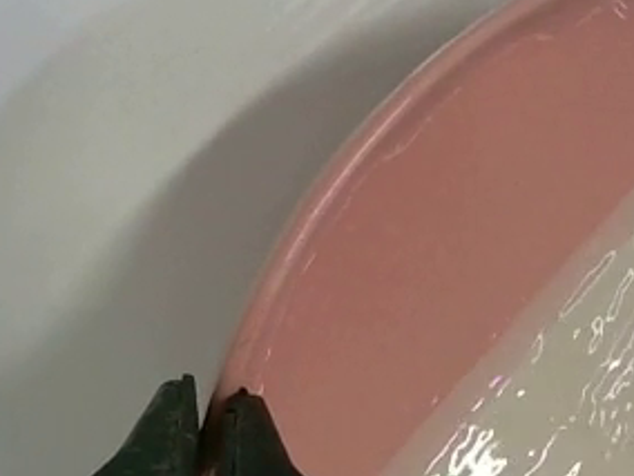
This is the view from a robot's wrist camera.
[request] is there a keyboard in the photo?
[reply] no, there's no keyboard in view.
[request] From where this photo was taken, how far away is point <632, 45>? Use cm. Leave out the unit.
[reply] 17.9
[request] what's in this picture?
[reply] a close-up of a shiny pinkish object with a curved rim, gripped by dark gripper tips over a pale background, with a glossy whitish area in the lower right corner.
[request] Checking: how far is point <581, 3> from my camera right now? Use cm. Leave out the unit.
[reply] 16.8
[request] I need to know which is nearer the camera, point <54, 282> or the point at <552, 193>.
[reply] point at <552, 193>
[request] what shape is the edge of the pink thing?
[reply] it's a smooth, rounded curve.
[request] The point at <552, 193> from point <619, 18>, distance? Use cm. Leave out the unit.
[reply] 3.5
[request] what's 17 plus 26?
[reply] it's 43
